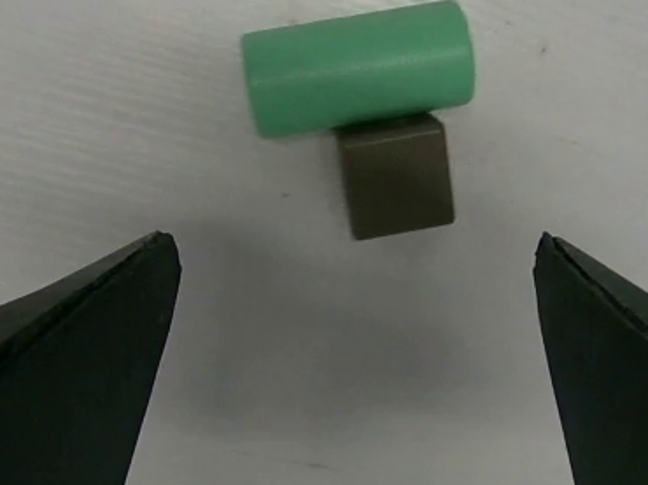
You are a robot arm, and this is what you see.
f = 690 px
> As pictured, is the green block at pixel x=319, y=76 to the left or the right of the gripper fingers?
left
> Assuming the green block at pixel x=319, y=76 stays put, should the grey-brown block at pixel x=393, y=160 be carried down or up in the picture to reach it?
up
